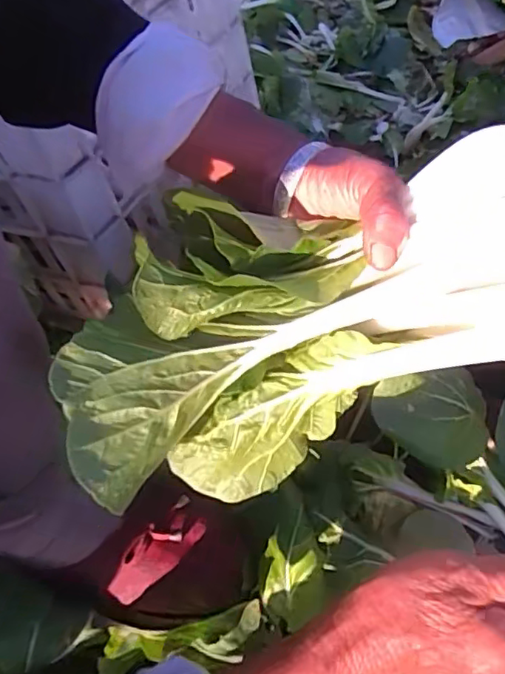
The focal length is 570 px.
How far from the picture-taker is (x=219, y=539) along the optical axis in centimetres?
46.3

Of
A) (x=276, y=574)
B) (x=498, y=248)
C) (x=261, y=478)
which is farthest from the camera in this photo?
(x=276, y=574)

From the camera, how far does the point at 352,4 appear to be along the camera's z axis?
3.876 ft

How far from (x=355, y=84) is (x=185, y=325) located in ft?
2.57

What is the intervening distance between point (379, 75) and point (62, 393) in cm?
86.7

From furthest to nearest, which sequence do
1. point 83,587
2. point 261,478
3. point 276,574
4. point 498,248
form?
point 83,587 > point 276,574 > point 261,478 > point 498,248

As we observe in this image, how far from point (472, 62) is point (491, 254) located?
2.744ft

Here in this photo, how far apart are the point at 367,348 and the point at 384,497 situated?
0.22 meters

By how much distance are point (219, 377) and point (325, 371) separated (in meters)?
0.05

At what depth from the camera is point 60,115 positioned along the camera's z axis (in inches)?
14.11

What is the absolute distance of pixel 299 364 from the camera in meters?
0.28

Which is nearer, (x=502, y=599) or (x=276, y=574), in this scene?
(x=502, y=599)

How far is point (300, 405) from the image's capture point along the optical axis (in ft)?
0.90

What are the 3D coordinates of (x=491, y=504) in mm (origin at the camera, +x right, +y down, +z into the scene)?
(188, 130, 427)

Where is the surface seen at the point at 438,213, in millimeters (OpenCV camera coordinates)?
(94, -62, 269)

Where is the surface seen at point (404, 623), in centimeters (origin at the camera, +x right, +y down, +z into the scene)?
(6.9, 12.5, 25.0)

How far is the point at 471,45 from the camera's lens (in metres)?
0.92

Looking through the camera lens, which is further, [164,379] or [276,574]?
[276,574]

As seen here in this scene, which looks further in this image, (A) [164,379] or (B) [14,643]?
(B) [14,643]

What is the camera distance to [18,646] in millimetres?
431

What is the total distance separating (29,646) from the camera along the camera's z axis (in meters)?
0.43

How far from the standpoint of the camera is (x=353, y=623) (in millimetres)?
254

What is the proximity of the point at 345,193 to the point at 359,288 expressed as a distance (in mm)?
52
